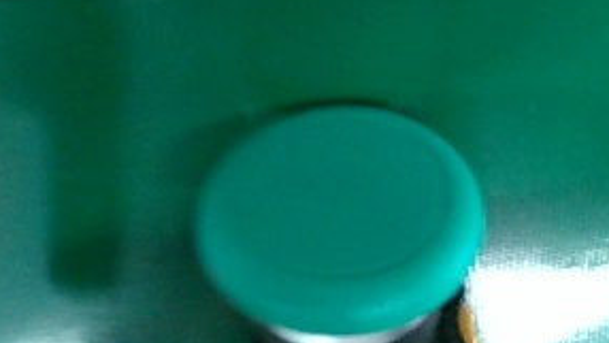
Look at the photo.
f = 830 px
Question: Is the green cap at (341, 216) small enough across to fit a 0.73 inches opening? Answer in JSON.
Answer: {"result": false}

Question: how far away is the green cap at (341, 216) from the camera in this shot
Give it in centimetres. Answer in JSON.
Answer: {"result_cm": 12.3}

